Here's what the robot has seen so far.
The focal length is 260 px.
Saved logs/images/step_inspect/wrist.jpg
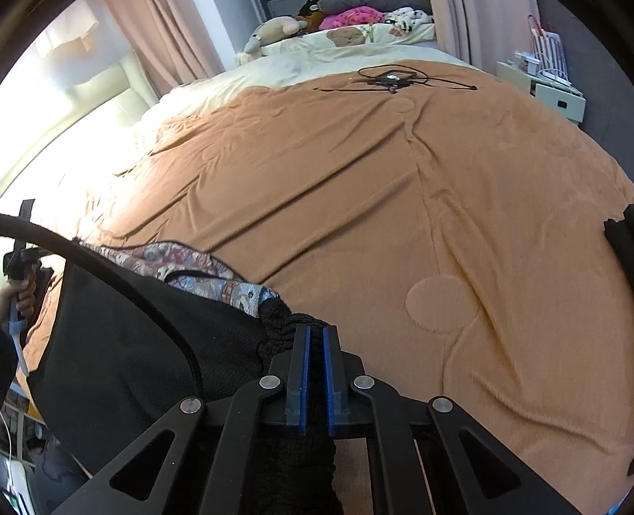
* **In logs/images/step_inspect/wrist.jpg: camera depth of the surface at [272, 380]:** 8 centimetres
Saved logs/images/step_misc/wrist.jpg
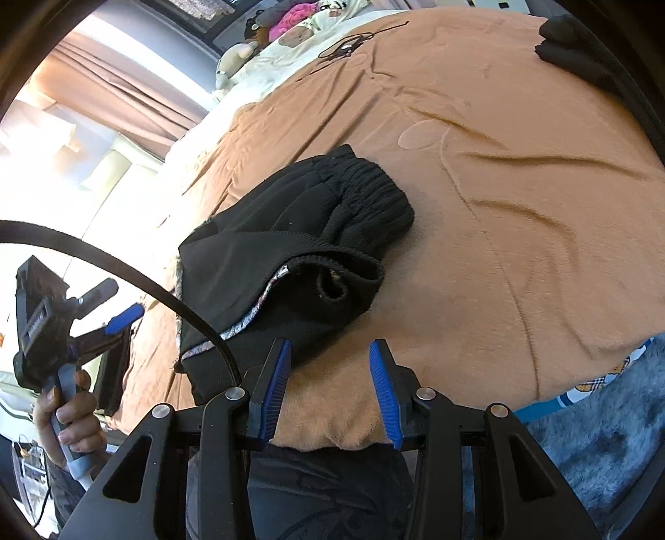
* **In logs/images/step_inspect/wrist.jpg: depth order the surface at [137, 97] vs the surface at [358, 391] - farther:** The surface at [137, 97]
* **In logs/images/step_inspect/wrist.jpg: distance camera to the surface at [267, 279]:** 22 centimetres
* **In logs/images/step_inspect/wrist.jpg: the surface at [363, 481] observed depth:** 11 centimetres
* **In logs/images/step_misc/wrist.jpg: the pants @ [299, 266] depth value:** 13 centimetres
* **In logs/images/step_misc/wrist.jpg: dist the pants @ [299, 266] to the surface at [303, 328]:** 4 centimetres
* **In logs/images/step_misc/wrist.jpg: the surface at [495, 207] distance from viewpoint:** 14 centimetres
